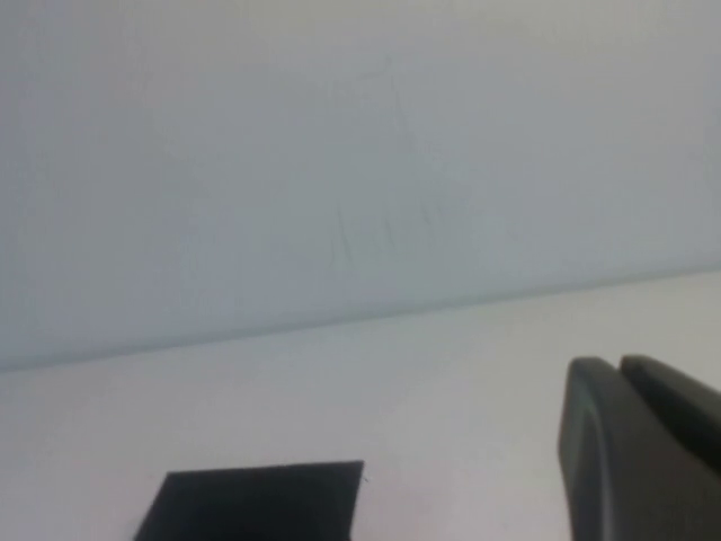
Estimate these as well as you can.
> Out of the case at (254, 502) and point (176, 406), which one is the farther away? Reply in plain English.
Point (176, 406) is further.
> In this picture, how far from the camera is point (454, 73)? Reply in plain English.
It's 722 mm away.
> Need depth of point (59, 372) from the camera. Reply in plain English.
Roughly 910 mm.
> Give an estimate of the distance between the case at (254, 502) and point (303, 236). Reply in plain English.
About 371 mm apart.
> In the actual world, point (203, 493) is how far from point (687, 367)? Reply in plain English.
Roughly 445 mm in a straight line.
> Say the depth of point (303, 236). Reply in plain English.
Point (303, 236) sits about 813 mm away.
